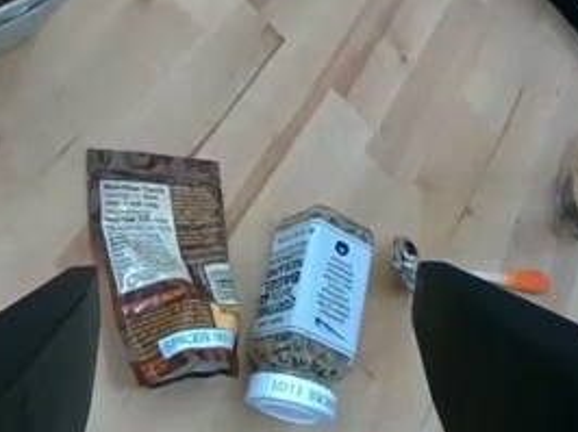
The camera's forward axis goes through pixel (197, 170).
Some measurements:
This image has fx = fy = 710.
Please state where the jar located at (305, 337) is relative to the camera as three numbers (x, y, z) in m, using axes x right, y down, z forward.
[0.053, 0.083, 0.346]

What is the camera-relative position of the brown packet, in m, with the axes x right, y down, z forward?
[-0.019, 0.035, 0.363]

